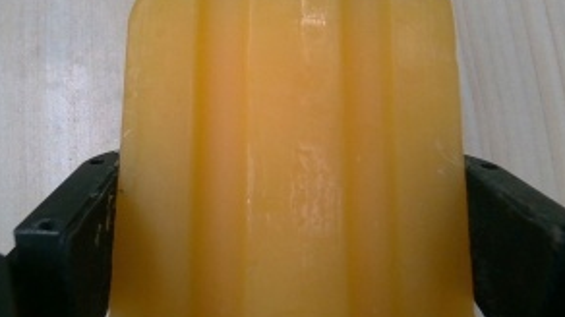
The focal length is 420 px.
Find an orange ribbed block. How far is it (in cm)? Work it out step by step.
Pixel: (293, 269)
Opposite edges: (120, 172), (463, 172)
Apparent span = 463 − 120 = 343 px
Actual span ≈ 6.6 cm
Depth = focal length × actual span ÷ apparent span = 420 × 6.6 ÷ 343 = 8.1 cm
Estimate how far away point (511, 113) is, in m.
0.176
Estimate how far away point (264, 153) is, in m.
0.078
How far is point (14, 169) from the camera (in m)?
0.171
